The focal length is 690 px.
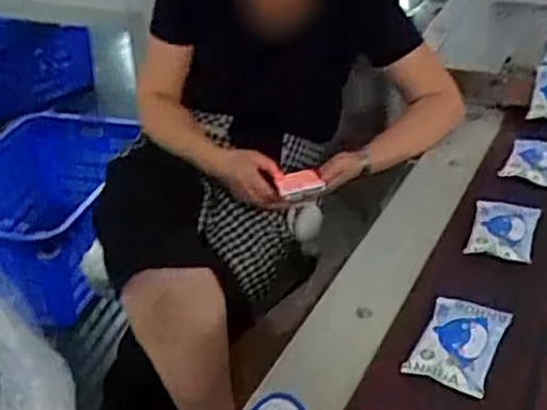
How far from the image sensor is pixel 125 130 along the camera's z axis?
7.539 ft

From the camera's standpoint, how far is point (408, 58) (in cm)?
132.9

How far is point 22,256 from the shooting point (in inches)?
69.51

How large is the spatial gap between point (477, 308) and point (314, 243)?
18.61 inches

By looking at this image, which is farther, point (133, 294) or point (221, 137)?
point (221, 137)

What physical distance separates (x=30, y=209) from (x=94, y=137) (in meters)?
0.49

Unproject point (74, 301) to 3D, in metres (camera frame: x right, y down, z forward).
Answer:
(-0.552, 0.268, 1.901)

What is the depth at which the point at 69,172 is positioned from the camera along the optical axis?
246.4 cm

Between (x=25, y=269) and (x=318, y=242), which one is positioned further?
(x=25, y=269)

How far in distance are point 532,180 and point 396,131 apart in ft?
0.76

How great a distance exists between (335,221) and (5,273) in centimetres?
95.3

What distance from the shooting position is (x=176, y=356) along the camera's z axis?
1.09 meters

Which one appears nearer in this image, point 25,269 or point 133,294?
point 133,294

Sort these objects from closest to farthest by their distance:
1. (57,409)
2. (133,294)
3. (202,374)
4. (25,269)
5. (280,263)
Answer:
(57,409) < (133,294) < (202,374) < (280,263) < (25,269)

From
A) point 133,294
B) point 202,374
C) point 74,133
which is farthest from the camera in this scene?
point 74,133

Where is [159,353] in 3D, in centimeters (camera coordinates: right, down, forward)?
(-17.8, 23.3, 107.7)

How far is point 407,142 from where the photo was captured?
4.028 ft

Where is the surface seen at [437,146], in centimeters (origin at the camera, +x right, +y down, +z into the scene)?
(26.8, -9.5, 114.3)

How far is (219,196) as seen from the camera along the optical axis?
1215mm

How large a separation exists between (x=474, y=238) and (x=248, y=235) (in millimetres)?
415

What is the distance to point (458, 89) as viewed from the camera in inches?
49.65

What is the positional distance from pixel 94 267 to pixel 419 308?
0.79m

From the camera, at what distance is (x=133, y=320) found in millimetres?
1026
